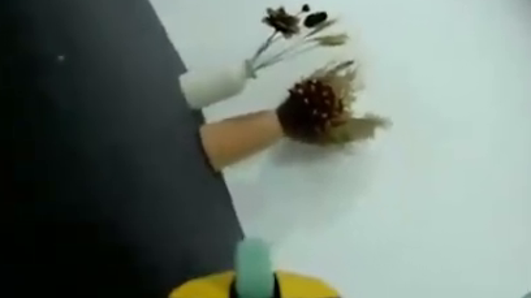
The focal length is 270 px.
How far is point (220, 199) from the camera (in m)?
0.453
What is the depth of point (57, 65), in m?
0.110
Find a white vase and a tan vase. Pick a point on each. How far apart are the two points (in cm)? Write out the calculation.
White vase: at (204, 87), depth ~ 48.1 cm
Tan vase: at (231, 139), depth ~ 46.4 cm
Difference in the image plane ~ 10.6 cm
Depth difference = 48.1 - 46.4 = 1.7 cm
Straight-line distance = sqrt(difference in the image plane**2 + depth difference**2) = sqrt(10.6**2 + 1.7**2) = 10.7 cm
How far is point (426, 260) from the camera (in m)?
0.494
